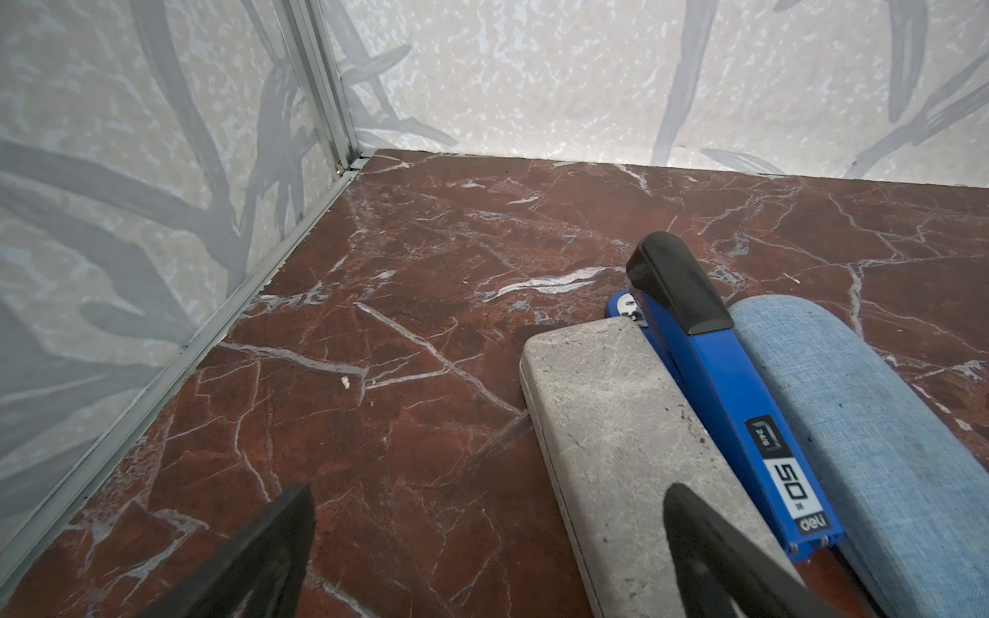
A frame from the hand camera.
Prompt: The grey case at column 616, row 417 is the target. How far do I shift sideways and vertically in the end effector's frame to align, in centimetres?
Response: Aligning the claw with the grey case at column 616, row 417 in the gripper's own frame takes 5.7 centimeters right and 2.3 centimeters down.

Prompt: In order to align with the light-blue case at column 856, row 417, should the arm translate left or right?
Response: The light-blue case at column 856, row 417 lies to the gripper's right.

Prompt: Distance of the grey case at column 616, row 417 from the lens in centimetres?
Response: The grey case at column 616, row 417 is at a depth of 15.6 centimeters.

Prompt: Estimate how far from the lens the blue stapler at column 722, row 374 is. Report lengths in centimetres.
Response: The distance from the camera to the blue stapler at column 722, row 374 is 15.7 centimeters.

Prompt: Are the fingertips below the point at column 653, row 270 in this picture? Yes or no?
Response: Yes.

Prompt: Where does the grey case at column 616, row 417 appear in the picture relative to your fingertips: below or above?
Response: In the picture, the grey case at column 616, row 417 is above the fingertips.

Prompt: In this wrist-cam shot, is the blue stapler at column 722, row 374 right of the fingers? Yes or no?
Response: Yes

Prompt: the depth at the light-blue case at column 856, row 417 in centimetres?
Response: The z-distance from the camera to the light-blue case at column 856, row 417 is 15.1 centimeters.

